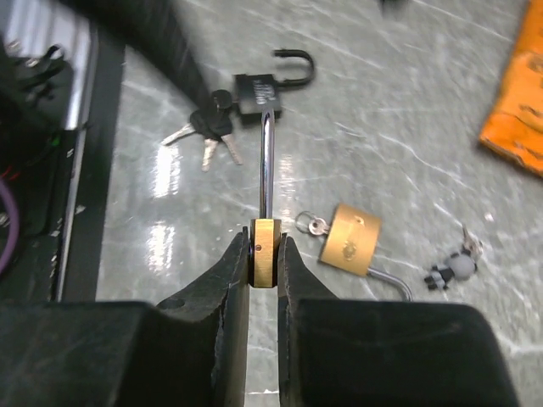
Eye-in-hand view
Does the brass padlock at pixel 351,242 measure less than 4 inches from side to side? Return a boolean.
True
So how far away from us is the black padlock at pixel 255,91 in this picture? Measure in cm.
Roughly 36.8 centimetres.
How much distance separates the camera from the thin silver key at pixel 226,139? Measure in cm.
Roughly 37.4 centimetres.
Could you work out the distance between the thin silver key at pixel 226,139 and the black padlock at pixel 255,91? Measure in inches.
Roughly 2.4 inches.
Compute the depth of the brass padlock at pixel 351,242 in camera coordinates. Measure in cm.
Roughly 34.9 centimetres.
